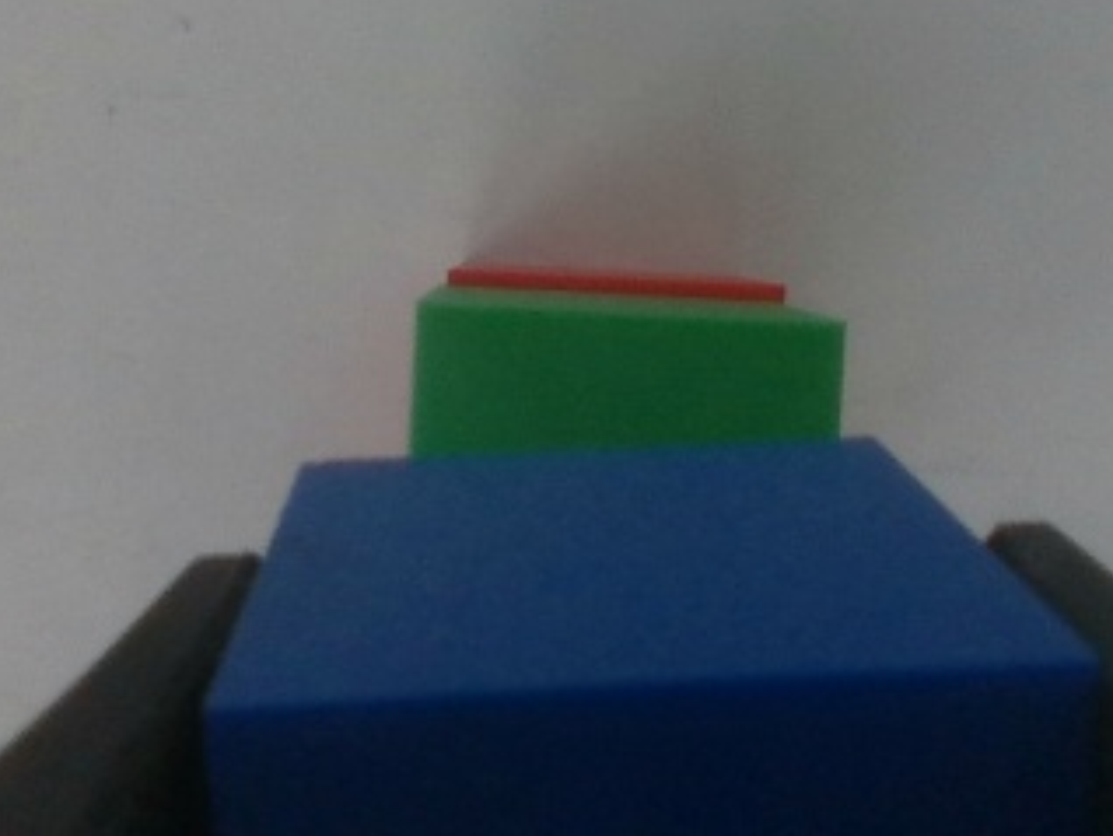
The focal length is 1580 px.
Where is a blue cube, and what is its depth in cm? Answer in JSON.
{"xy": [614, 669], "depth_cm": 10.8}
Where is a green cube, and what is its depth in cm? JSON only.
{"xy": [551, 369], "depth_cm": 21.4}
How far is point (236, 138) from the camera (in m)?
0.284
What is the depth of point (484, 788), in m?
0.104
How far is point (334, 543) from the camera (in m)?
0.135
